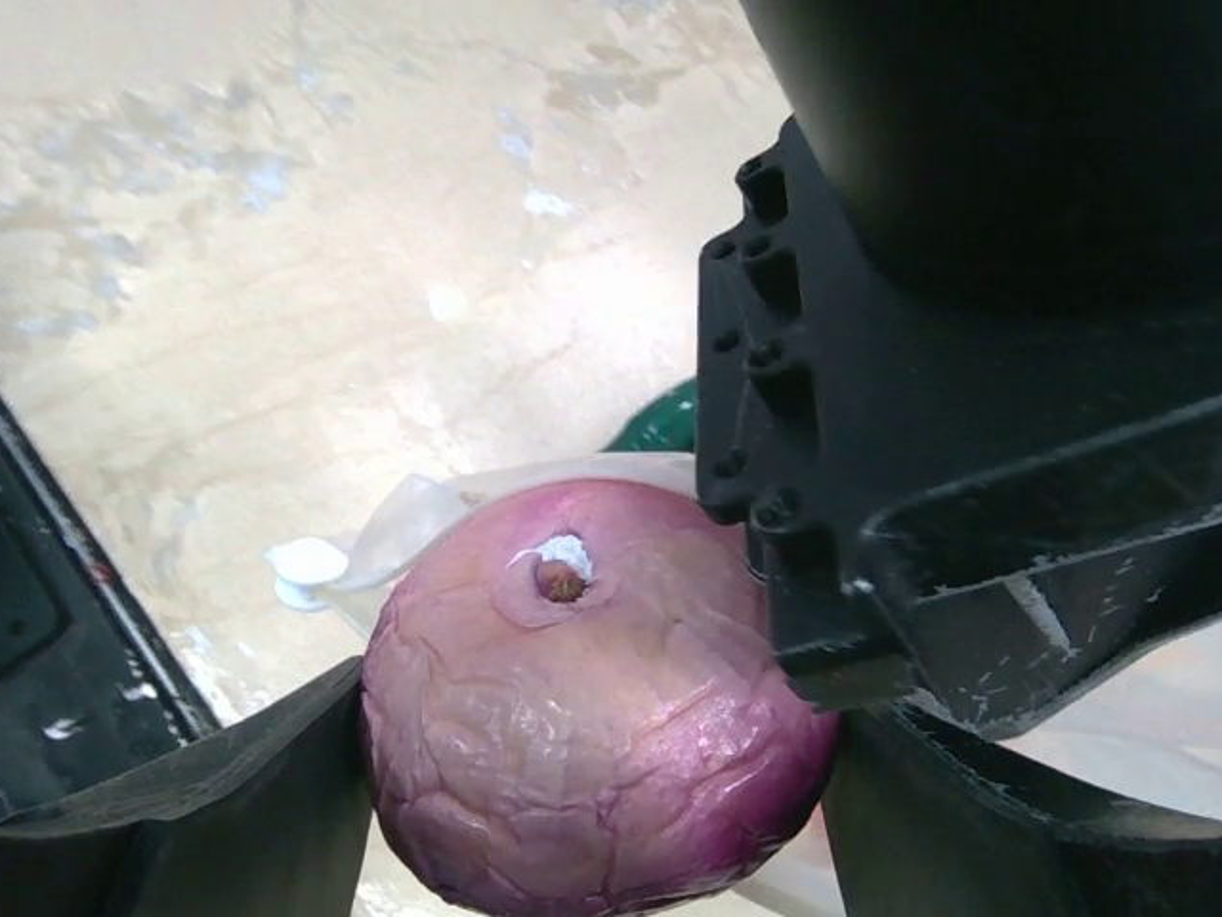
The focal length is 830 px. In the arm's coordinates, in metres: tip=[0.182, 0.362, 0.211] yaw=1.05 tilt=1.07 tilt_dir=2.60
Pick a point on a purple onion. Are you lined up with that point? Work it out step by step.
Purple onion: pixel (571, 652)
Spot straight below the gripper: (599, 673)
Error right in the picture ~ -0.005 m
Error up in the picture ~ -0.001 m
Picture right, in the arm's axes = (cos(yaw), sin(yaw)) = (cos(1.05), sin(1.05)) = (0.498, 0.867)
Picture up, in the arm's axes = (-sin(yaw), cos(yaw)) = (-0.867, 0.498)
Move = error right * picture right + error up * picture up = -0.005 * (0.498, 0.867) + (-0.001) * (-0.867, 0.498) = (-0.002, -0.005) m
Goal = tip + move = (0.182, 0.362) + (-0.002, -0.005) = (0.180, 0.357) m
Length of the move = sqrt((-0.002)**2 + (-0.005)**2) = 0.005 m
Lined up (within 0.02 m)? 0.005 < 0.02, so yes
